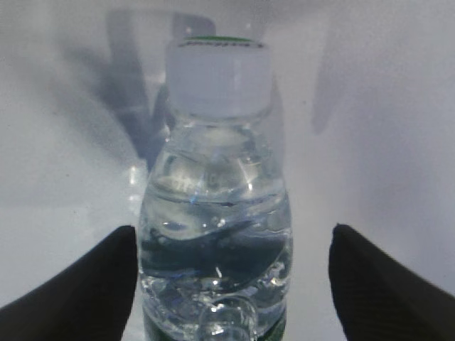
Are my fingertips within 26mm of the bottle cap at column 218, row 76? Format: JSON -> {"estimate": false}
